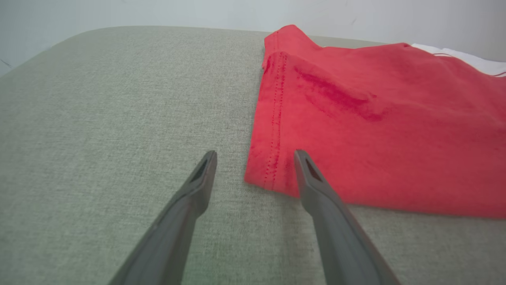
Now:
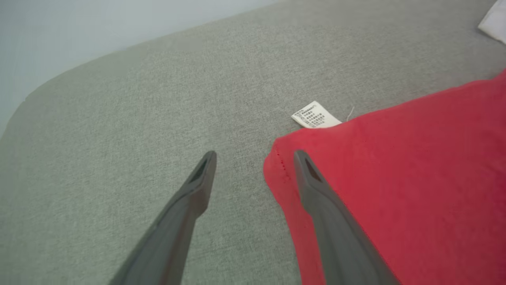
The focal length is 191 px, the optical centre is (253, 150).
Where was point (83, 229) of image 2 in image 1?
[97, 79]
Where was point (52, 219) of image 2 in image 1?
[77, 72]
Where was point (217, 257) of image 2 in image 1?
[186, 109]
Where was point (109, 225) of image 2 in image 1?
[118, 80]
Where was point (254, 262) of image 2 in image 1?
[211, 117]
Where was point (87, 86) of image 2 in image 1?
[143, 29]
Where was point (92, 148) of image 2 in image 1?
[130, 49]
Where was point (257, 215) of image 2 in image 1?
[227, 97]
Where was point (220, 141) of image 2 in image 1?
[221, 62]
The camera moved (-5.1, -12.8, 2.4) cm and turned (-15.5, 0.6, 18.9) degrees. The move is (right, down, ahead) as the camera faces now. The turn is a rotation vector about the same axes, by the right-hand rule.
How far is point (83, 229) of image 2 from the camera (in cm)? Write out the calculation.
Same point in image 1: (97, 79)
Lens distortion: too large to triangulate
Depth ≈ 14.6 cm
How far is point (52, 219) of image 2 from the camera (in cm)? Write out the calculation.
Same point in image 1: (77, 72)
Lens distortion: too large to triangulate
Depth ≈ 15.4 cm
